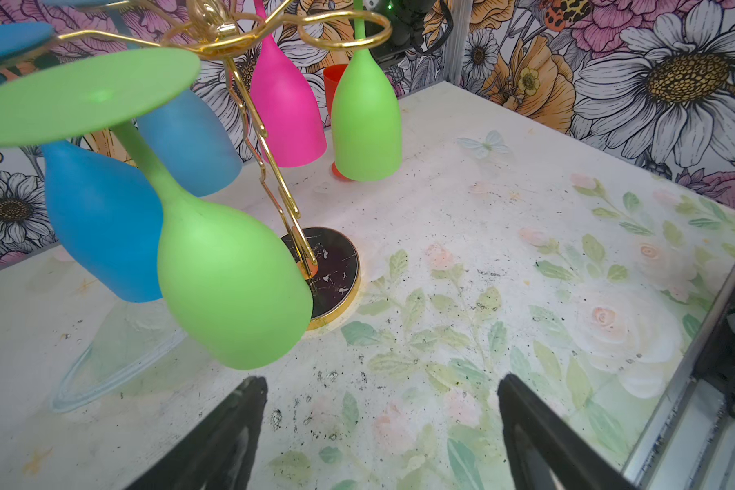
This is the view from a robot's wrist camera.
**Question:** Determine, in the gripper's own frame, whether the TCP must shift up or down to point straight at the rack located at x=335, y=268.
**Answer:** down

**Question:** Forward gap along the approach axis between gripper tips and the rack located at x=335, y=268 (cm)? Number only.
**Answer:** 27.4

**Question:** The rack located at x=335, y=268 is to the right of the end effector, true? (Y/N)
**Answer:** N

